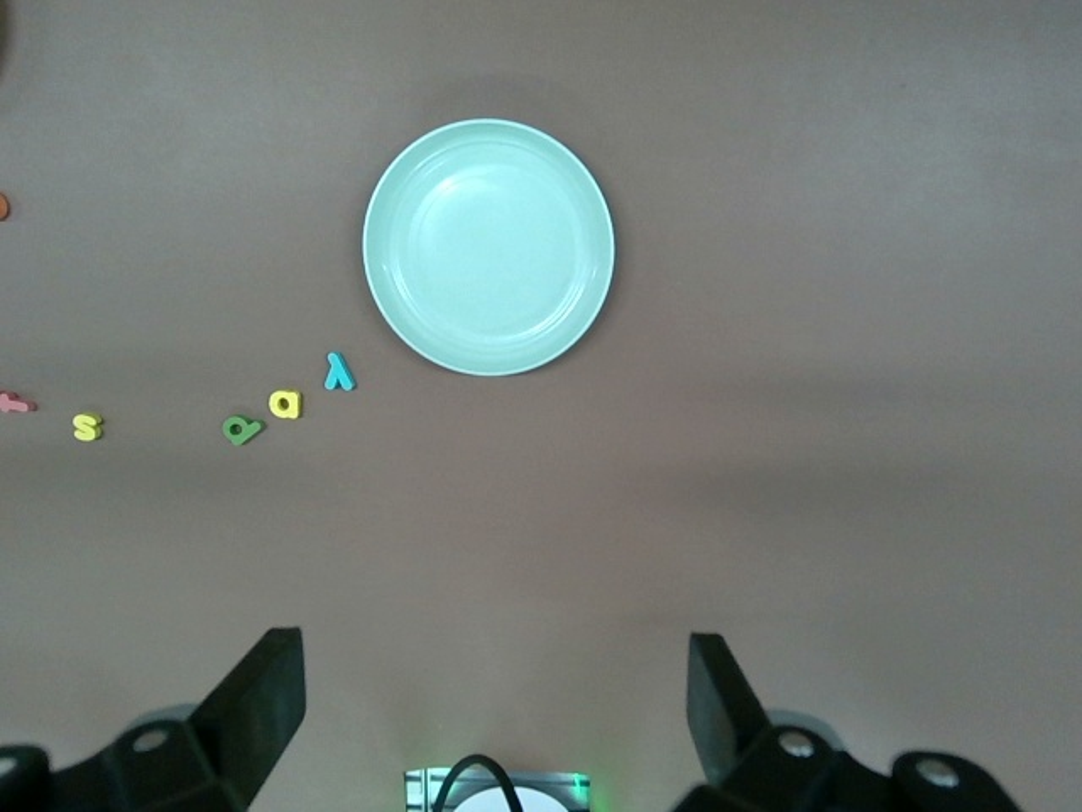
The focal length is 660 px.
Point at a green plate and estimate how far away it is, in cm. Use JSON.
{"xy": [489, 247], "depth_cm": 53.4}
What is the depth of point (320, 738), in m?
0.680
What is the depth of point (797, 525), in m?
0.604
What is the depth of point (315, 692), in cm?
66.3
